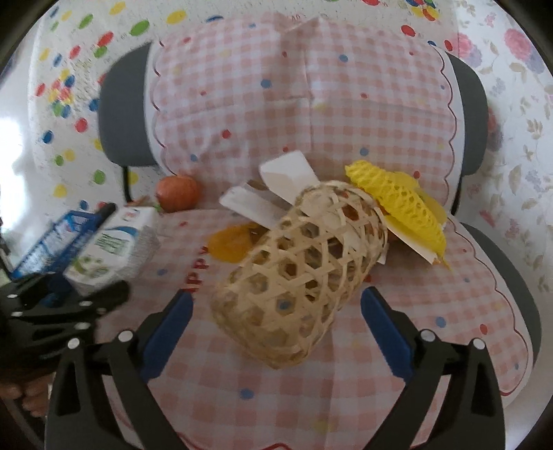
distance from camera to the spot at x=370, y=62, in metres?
0.231 m.
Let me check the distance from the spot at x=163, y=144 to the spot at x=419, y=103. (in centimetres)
About 44.7 cm, straight-line.
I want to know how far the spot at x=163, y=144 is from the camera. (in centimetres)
31.6 cm from the camera.
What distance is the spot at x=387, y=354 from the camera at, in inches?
2.9 in.
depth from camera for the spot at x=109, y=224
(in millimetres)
The camera is 173 mm from the spot at x=109, y=224.
